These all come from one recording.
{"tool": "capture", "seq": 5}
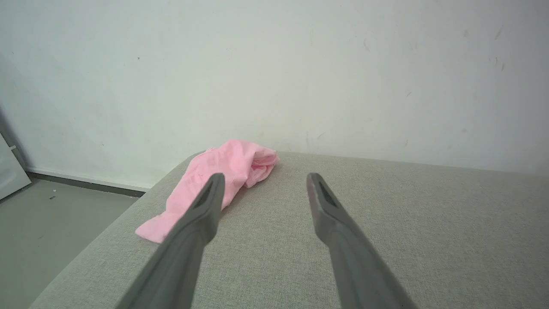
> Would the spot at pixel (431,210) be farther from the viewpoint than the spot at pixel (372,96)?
No.
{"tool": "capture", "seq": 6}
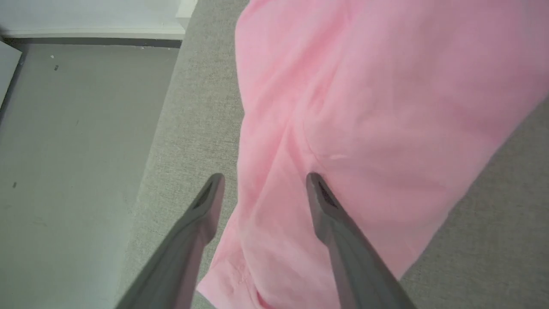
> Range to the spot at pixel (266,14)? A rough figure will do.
140 millimeters.
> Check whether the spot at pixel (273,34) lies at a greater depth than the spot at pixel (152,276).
Yes.
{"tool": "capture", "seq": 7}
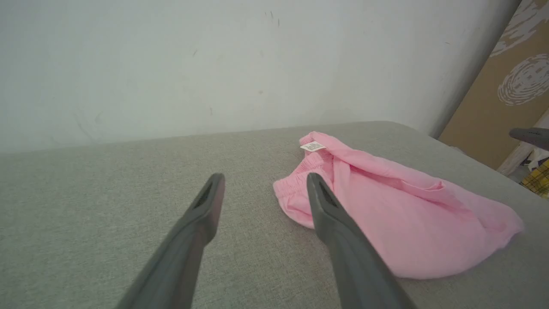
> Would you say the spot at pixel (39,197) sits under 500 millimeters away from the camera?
Yes.
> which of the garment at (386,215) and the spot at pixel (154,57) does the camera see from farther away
The spot at pixel (154,57).
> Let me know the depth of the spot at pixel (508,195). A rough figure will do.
342 millimeters.
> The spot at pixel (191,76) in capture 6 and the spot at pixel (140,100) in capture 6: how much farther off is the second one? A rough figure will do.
498 millimeters.
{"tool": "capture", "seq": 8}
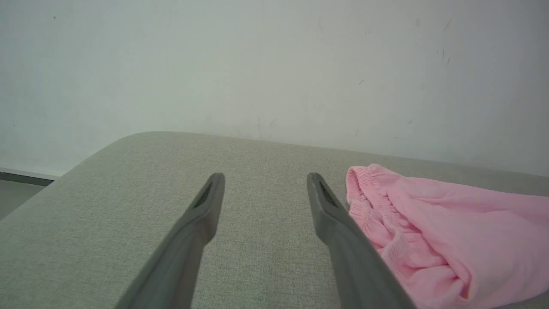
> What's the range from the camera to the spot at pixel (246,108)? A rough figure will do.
569 millimeters.
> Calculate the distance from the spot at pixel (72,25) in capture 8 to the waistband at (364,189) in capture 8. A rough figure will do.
749 millimeters.
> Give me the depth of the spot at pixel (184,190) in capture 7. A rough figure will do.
246 millimeters.
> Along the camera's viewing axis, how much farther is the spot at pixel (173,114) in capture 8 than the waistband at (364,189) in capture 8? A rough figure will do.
316 millimeters.
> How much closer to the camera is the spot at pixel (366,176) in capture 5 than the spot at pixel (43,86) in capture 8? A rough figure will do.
197 millimeters.
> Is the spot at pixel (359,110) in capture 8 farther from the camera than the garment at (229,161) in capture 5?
Yes.
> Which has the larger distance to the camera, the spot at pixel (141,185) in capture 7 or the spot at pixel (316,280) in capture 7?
The spot at pixel (141,185) in capture 7.
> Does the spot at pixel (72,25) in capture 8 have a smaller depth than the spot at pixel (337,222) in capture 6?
No.
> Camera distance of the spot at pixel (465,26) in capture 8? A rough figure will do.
421 millimeters.
